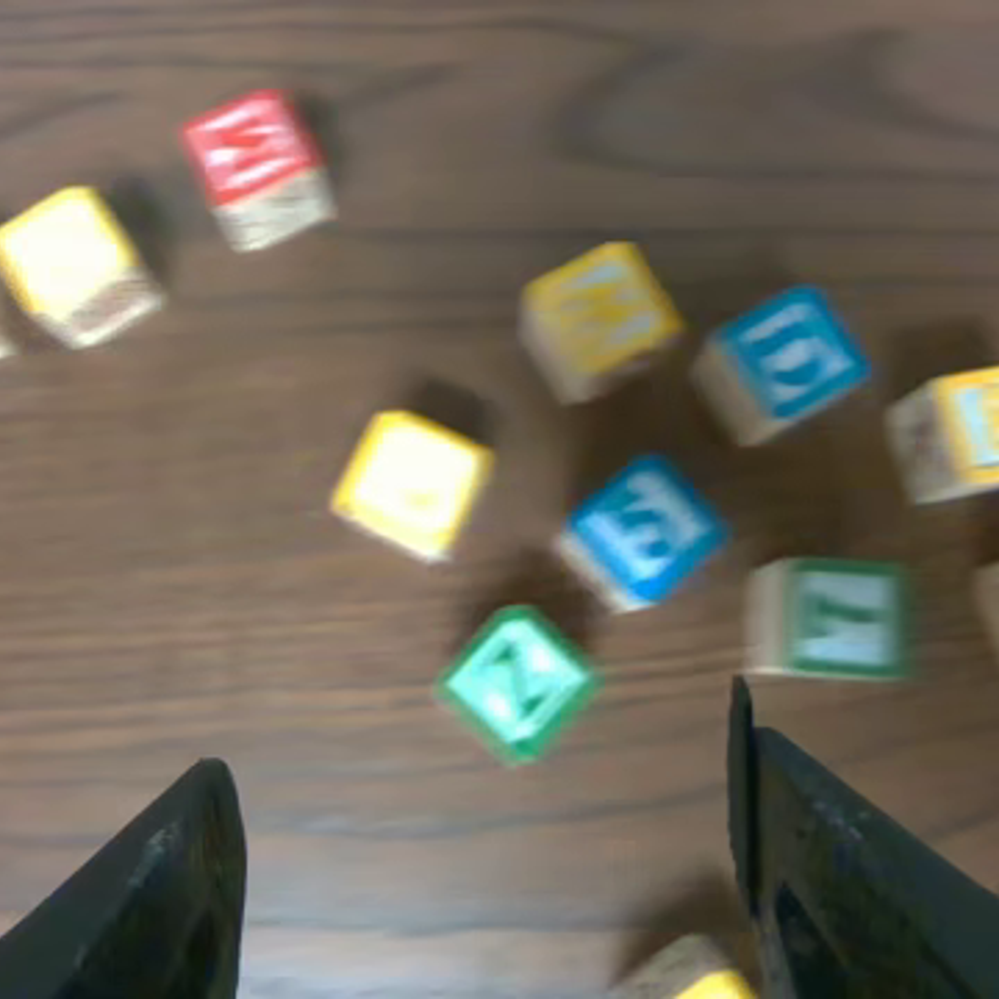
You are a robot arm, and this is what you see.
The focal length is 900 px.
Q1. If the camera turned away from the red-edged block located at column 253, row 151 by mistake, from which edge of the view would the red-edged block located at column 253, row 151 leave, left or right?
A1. left

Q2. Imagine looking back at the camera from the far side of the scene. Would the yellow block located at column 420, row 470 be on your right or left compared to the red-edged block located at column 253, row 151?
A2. left

